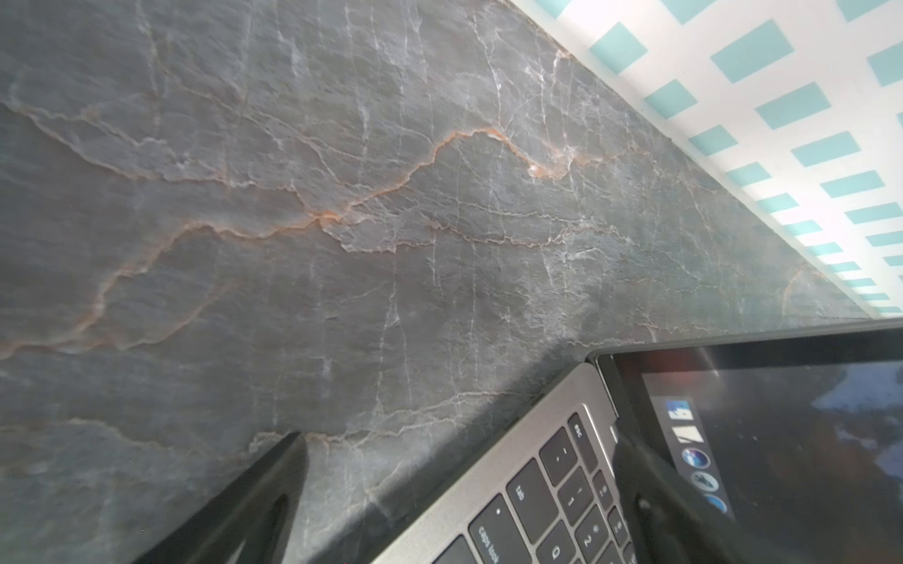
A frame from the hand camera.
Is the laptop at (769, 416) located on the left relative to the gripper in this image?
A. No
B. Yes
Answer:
A. No
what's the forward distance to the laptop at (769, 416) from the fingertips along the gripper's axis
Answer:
16 mm
